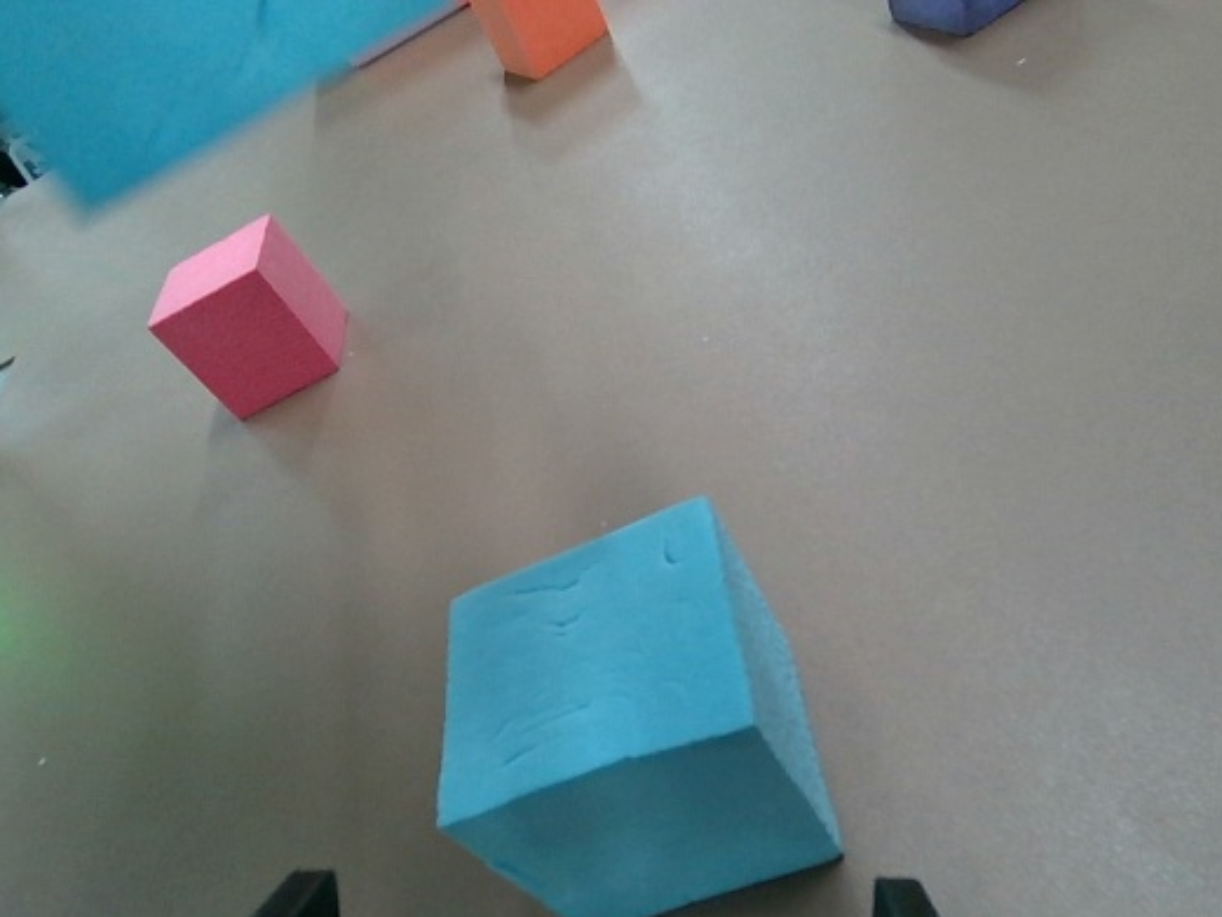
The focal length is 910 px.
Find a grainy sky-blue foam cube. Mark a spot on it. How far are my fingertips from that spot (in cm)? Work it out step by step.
Where the fingertips would meet: at (614, 896), depth ≈ 16.4 cm
Grainy sky-blue foam cube: at (629, 772), depth ≈ 16.2 cm
Ahead = object depth - fingertip depth = 16.2 - 16.4 = -0.2 cm
Right of the fingertips ≈ 0.3 cm
Down from the fingertips ≈ -2.3 cm
Distance = √(ahead² + right² + down²) = √((-0.2)² + 0.3² + (-2.3)²) = 2.3 cm
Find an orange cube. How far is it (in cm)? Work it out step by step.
Position in the image: (535, 36)
Opposite edges: (491, 39), (599, 39)
Size in the image = 599 - 491 = 108 px
Real size ≈ 7.2 cm
Distance = focal length × real size / size in the image = 910 × 7.2 / 108 = 60.7 cm
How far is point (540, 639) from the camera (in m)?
0.186
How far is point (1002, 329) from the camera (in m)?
0.278
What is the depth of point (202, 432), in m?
0.458
